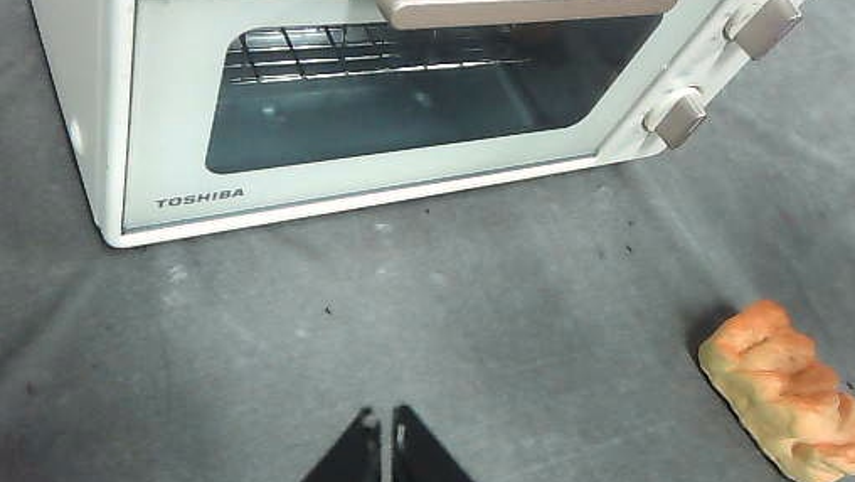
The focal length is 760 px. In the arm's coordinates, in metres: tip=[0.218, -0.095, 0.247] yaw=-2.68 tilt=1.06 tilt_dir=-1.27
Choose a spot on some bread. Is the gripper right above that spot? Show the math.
Bread: pixel (815, 430)
Where the gripper would land: below the picture
Gap right in the picture ≈ 0.286 m
Gap up in the picture ≈ 0.116 m
Picture right, in the arm's axes = (cos(yaw), sin(yaw)) = (cos(-2.68), sin(-2.68)) = (-0.895, -0.445)
Picture up, in the arm's axes = (-sin(yaw), cos(yaw)) = (0.445, -0.895)
Move = gap right * picture right + gap up * picture up = 0.286 * (-0.895, -0.445) + 0.116 * (0.445, -0.895) = (-0.204, -0.231) m
New position = tip + move = (0.218, -0.095) + (-0.204, -0.231) = (0.014, -0.326) m
Distance to move = sqrt((-0.204)^2 + (-0.231)^2) = 0.308 m
Lined up (within 0.02 m)? 0.308 >= 0.02, so no
